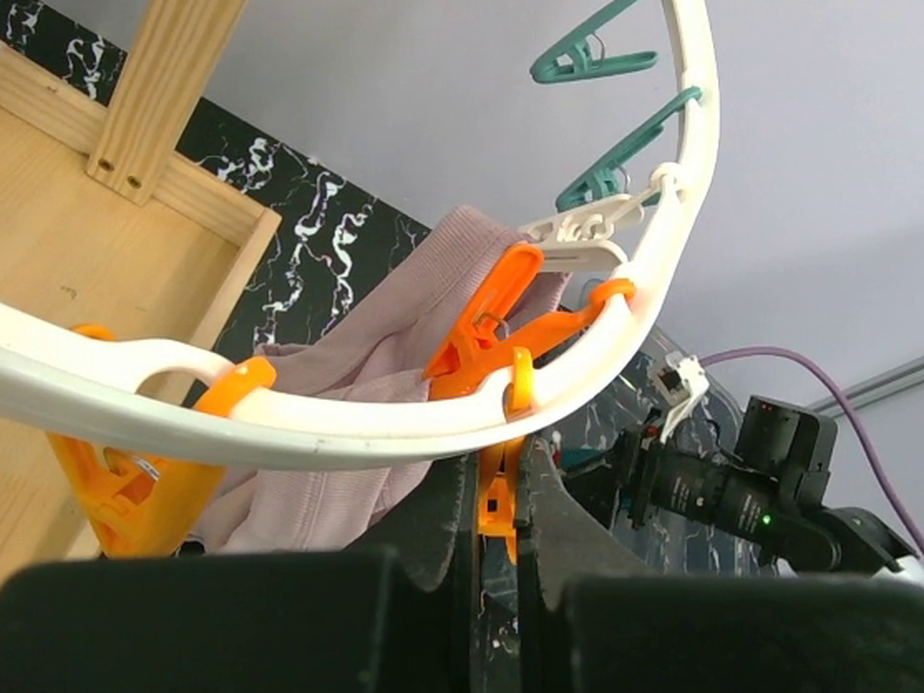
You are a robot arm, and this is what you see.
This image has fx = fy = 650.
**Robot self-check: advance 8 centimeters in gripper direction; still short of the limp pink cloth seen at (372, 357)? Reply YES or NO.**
YES.

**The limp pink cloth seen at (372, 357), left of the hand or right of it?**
Left.

